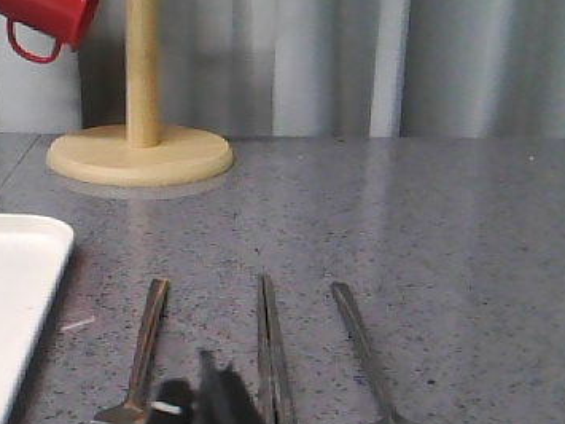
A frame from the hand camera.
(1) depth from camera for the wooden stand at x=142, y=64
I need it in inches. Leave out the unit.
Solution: 23.9
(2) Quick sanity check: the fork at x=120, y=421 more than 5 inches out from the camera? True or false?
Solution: true
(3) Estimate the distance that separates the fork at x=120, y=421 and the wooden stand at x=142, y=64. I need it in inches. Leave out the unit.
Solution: 15.3
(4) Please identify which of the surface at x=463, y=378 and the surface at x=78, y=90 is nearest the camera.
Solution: surface at x=463, y=378
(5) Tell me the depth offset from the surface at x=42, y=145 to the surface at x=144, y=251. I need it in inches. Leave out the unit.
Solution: -7.9
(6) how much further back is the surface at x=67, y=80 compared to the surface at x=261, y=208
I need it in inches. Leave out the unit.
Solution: 5.9
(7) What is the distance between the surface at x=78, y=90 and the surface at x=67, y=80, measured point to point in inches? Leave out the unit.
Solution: 0.6
